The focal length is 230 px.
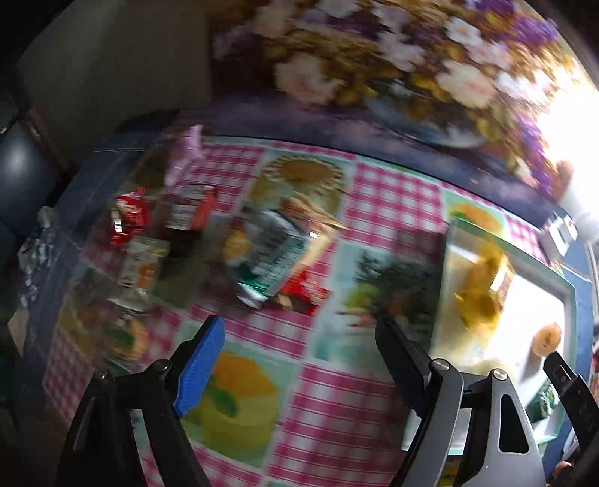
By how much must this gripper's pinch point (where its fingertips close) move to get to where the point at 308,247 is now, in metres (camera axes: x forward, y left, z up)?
(0.064, -0.009, 0.043)

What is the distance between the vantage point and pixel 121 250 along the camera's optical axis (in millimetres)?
246

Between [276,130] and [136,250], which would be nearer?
[136,250]

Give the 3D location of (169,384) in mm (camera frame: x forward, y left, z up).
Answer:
(61, 45, -44)

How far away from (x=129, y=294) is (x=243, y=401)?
0.163m

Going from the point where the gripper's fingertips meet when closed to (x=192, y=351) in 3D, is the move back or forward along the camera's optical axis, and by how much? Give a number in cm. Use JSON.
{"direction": "back", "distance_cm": 5.1}

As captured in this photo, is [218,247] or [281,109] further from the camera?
[281,109]

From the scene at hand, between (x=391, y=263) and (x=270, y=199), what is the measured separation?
0.152 metres

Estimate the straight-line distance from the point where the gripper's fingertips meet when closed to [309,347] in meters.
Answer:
0.075

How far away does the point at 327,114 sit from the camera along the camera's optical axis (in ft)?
0.847

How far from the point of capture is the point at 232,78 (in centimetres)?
24.5

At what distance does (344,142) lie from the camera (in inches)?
11.07

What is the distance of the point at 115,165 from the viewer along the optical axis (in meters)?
0.339

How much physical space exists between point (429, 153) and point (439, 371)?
11.13 inches

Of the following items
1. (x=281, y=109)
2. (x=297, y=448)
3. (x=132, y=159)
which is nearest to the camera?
(x=297, y=448)

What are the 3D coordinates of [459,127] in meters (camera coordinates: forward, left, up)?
(0.201, -0.202, 0.162)

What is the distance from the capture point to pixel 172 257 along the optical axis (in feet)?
0.774

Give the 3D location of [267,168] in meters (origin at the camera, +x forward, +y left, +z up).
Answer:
(0.283, 0.041, 0.115)

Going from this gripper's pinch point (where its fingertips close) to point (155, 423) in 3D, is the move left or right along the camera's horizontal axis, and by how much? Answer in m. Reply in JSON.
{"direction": "left", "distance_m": 0.040}

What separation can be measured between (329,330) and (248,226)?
0.114 m

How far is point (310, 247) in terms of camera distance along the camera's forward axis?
0.640 ft

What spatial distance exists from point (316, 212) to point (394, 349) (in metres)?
0.158

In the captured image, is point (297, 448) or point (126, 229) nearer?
point (297, 448)

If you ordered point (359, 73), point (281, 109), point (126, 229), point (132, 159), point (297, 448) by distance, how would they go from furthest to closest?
point (132, 159) > point (281, 109) > point (126, 229) > point (359, 73) > point (297, 448)

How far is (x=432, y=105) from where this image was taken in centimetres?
19.7

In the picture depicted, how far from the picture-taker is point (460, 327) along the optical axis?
182 millimetres

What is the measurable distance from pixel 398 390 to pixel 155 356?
239mm
